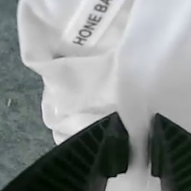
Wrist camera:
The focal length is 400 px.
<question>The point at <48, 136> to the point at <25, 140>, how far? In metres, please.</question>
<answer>0.011</answer>
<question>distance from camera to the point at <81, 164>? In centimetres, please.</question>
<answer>10.9</answer>
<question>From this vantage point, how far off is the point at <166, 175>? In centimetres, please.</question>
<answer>10.6</answer>
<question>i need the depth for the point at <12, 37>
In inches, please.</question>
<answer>5.8</answer>
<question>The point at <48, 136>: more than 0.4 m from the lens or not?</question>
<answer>No</answer>
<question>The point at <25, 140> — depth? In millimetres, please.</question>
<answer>180</answer>
